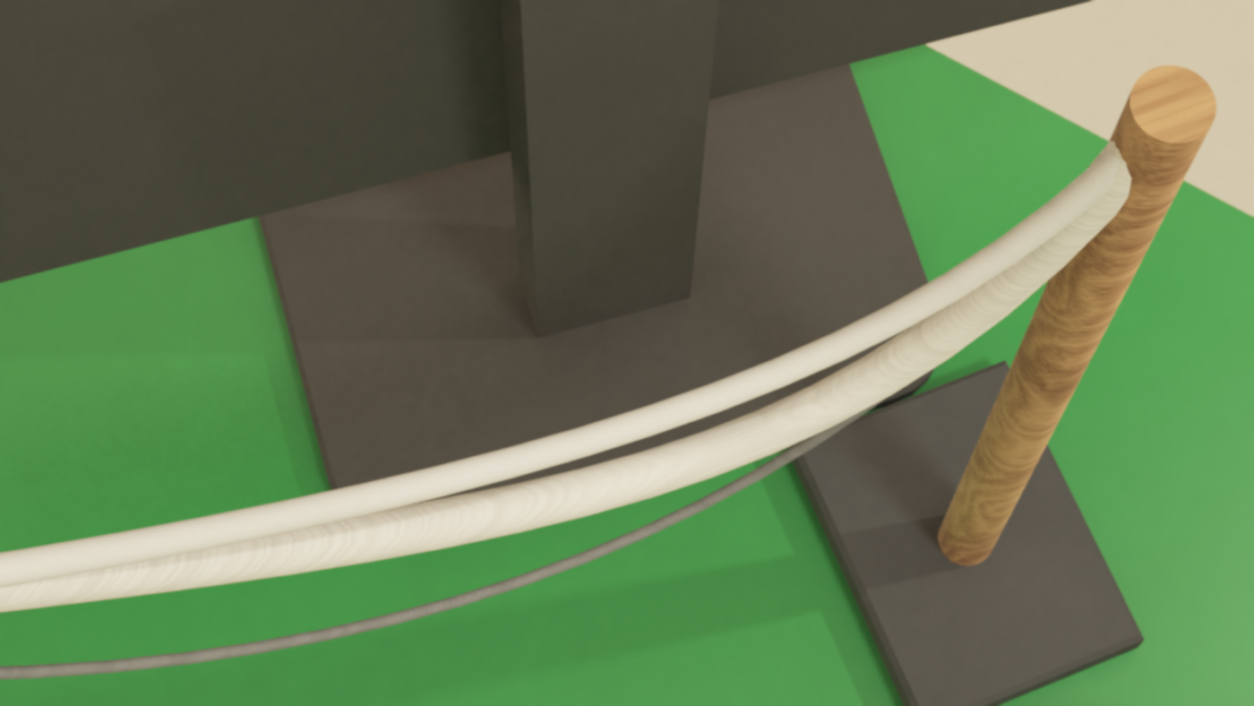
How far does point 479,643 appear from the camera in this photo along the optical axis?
852mm

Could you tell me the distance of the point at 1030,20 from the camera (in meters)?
1.955

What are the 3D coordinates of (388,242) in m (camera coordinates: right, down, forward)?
(-0.084, -0.039, 0.893)

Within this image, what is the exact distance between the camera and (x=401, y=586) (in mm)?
859

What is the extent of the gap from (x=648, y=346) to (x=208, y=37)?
0.810ft

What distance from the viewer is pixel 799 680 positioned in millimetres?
849

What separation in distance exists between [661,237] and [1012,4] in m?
0.135

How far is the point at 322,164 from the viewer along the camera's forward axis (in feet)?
2.527

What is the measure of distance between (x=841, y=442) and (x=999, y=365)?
6.2cm

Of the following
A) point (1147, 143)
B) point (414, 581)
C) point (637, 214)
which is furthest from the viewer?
point (414, 581)

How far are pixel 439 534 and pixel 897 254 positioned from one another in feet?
1.091

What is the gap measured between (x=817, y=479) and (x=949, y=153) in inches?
5.52

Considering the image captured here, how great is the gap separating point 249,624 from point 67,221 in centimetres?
16.7

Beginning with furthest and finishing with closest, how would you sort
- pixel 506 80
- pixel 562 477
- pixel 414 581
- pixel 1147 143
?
1. pixel 414 581
2. pixel 506 80
3. pixel 562 477
4. pixel 1147 143

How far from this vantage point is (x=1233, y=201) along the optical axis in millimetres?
1903

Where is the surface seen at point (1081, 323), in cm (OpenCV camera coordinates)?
(11.5, -0.7, 64.4)

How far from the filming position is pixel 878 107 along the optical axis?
0.926 meters

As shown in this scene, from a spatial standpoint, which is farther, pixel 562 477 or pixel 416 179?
pixel 416 179

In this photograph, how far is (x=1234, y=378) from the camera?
0.890m

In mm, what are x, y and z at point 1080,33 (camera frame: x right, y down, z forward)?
(348, -245, 1951)

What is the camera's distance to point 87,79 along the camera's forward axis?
26.91 inches

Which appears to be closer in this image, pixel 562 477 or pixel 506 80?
pixel 562 477

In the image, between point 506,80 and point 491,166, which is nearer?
point 506,80
